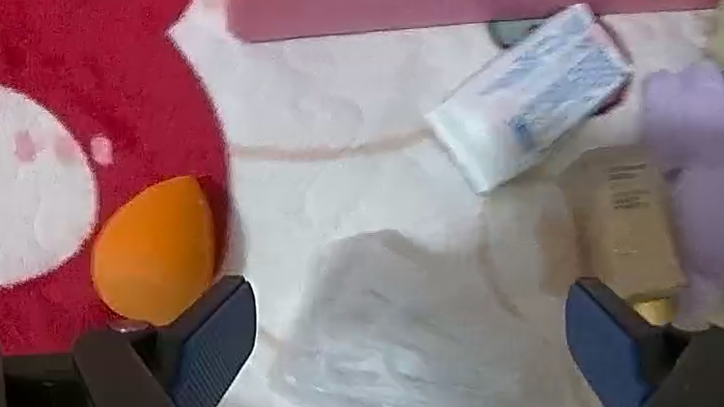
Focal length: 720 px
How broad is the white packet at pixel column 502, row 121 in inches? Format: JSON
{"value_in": 1.7}
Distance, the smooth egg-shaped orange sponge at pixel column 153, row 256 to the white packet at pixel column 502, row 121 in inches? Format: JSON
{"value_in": 5.7}
